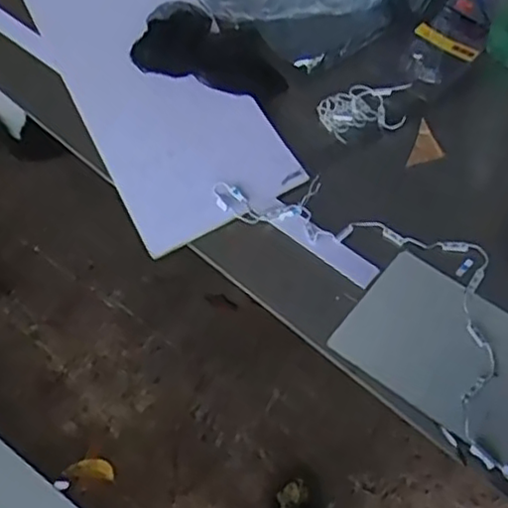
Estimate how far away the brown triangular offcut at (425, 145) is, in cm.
82.3
